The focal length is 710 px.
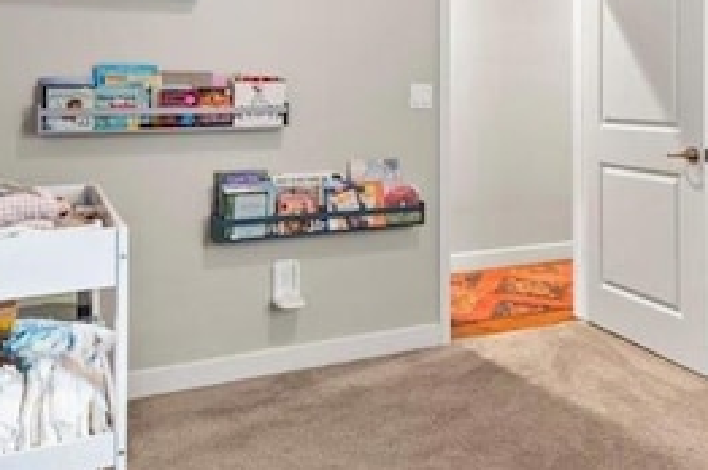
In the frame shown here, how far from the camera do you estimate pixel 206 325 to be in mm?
2905

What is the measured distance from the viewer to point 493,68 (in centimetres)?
463

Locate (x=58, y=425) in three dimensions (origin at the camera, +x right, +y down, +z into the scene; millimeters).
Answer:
(-548, 337, 1469)

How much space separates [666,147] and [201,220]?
1930 millimetres

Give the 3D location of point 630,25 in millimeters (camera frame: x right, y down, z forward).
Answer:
(1253, -945, 2993)

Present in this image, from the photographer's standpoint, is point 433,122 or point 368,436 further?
point 433,122

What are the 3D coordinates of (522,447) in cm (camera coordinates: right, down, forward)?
(55, 65, 239)

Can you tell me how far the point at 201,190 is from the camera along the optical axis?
9.22ft

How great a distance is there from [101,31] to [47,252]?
1.43 m

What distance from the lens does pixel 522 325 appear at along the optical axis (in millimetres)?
3605

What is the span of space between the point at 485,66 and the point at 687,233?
215 cm

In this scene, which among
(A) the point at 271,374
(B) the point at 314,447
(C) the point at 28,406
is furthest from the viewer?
(A) the point at 271,374

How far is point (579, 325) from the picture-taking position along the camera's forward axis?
352 cm

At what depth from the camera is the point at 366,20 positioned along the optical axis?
9.56 feet

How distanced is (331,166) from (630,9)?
152cm

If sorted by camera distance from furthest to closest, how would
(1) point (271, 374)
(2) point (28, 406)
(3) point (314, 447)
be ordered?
(1) point (271, 374)
(3) point (314, 447)
(2) point (28, 406)

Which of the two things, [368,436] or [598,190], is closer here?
[368,436]

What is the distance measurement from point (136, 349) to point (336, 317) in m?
0.79

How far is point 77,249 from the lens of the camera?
56.4 inches

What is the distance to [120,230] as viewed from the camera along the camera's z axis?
4.79 feet

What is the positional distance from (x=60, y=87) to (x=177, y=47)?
43 cm

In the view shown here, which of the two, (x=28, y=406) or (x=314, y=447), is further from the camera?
(x=314, y=447)

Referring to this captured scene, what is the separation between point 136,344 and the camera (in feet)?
9.20
